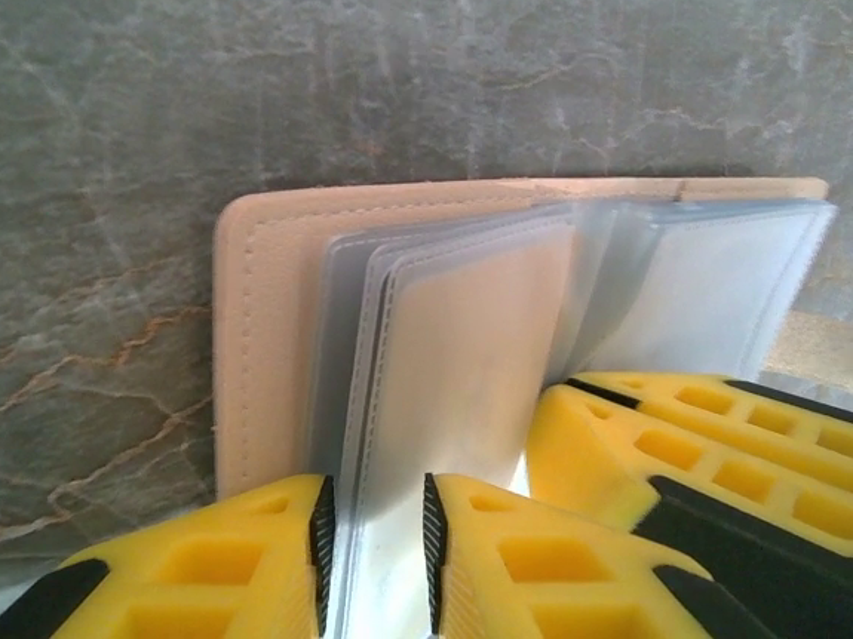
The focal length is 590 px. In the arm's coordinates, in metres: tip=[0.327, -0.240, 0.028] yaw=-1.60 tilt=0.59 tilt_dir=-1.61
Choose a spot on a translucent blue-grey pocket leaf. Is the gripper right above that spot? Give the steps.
Translucent blue-grey pocket leaf: pixel (469, 328)
Where the gripper would land: (359, 479)
Error right in the picture ≈ 0.023 m
Error up in the picture ≈ 0.022 m
Picture right, in the arm's axes = (cos(yaw), sin(yaw)) = (cos(-1.60), sin(-1.60)) = (-0.029, -1.000)
Picture up, in the arm's axes = (-sin(yaw), cos(yaw)) = (1.000, -0.029)
Move = error right × picture right + error up × picture up = 0.023 × (-0.029, -1.000) + 0.022 × (1.000, -0.029) = (0.021, -0.024) m
Goal = tip + move = (0.327, -0.240) + (0.021, -0.024) = (0.348, -0.264) m
Length of the move = √(0.021² + (-0.024)²) = 0.032 m
Lined up (within 0.02 m)? 0.032 ≥ 0.02, so no
